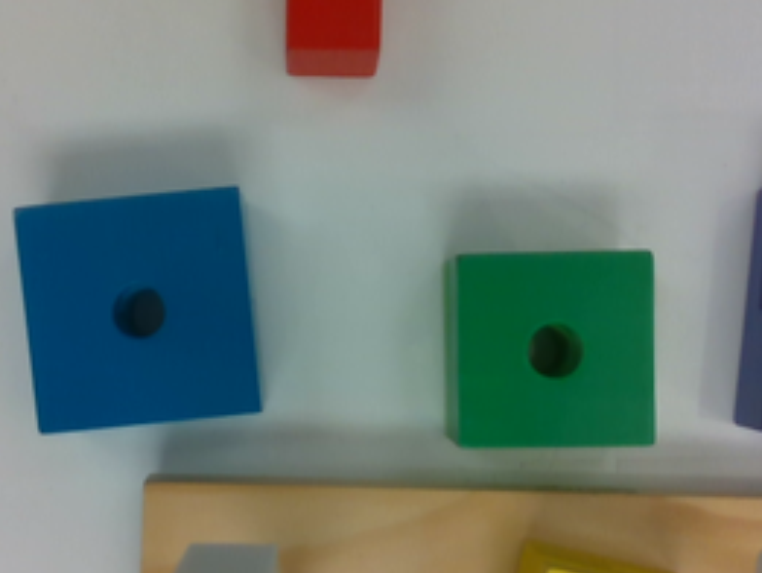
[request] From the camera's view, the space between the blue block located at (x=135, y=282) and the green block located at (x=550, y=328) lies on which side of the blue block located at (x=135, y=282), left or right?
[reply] right
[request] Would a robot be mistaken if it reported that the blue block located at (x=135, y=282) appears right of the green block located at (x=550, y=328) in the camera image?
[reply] yes
